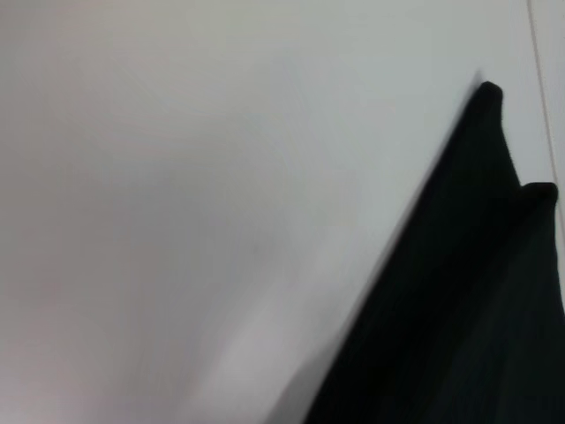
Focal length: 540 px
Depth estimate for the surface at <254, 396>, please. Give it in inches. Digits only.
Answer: 6.7
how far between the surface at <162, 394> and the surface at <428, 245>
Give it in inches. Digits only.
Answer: 5.9
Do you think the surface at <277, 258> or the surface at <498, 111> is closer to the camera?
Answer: surface at <277, 258>
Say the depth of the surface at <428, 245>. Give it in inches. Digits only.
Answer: 9.8
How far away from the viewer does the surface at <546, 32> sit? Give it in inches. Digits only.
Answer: 14.1
